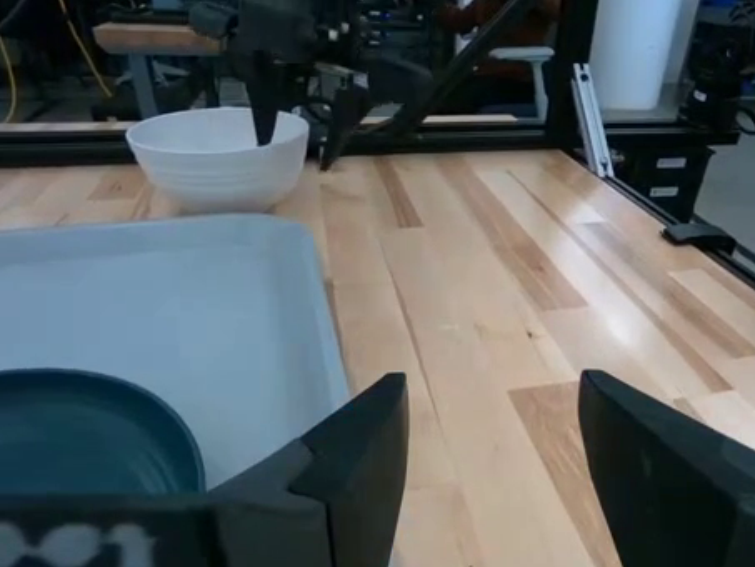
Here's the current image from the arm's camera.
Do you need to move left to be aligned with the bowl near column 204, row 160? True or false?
True
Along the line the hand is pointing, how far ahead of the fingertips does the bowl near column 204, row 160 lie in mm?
348 mm
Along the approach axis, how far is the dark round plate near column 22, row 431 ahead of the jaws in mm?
109 mm
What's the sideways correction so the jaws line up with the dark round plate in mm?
203 mm to the left
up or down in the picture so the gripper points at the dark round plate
Down
